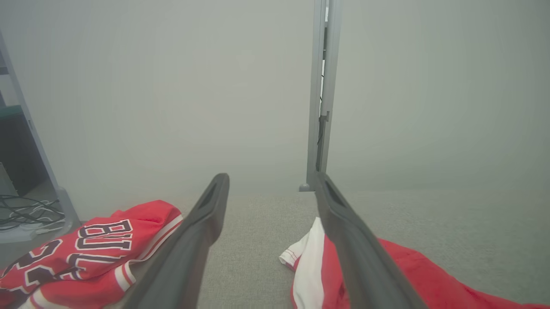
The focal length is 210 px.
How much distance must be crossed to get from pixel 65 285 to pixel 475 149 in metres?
1.083

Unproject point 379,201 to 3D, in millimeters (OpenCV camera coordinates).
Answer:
(212, 73, 430)

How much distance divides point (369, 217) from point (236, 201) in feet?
0.861

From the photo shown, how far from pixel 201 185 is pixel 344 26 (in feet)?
2.265

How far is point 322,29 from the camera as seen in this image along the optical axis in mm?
589

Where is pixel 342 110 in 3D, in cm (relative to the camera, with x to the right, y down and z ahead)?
(21.7, -17.9, 68.0)

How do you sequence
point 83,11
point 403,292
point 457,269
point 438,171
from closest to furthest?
point 403,292 → point 457,269 → point 83,11 → point 438,171

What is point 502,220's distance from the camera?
36.1 cm

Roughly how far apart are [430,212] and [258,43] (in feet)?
1.938

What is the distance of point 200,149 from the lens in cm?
72.3

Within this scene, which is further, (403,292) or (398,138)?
(398,138)

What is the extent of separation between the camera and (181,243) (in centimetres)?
6.7

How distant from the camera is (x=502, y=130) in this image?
694 mm

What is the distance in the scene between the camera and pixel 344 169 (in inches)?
30.03

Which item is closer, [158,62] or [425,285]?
[425,285]

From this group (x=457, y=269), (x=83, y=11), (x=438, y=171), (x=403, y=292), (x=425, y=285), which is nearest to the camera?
(x=403, y=292)

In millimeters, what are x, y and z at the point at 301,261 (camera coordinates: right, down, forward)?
(32, 117, 257)

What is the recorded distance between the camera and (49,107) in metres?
0.662

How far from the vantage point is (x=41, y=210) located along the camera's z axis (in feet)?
3.349

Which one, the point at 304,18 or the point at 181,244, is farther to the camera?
the point at 304,18

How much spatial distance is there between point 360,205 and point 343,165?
14.05 inches

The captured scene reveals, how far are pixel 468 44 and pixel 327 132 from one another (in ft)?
1.603

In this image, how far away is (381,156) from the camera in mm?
741
